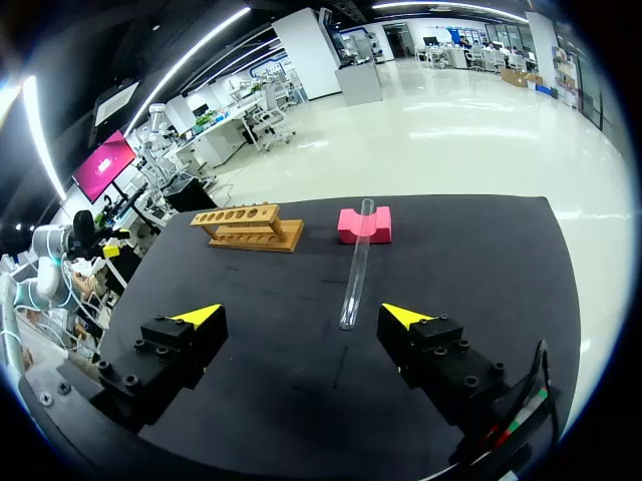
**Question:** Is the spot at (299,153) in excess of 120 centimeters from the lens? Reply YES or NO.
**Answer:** YES.

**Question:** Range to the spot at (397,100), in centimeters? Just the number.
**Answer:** 279.2

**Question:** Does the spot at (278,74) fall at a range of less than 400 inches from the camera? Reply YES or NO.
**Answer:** YES.

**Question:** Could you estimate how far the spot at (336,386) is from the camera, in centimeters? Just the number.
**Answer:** 20.1

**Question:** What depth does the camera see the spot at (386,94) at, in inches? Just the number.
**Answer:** 122.8

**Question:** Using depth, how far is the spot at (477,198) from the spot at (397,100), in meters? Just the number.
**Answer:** 3.508

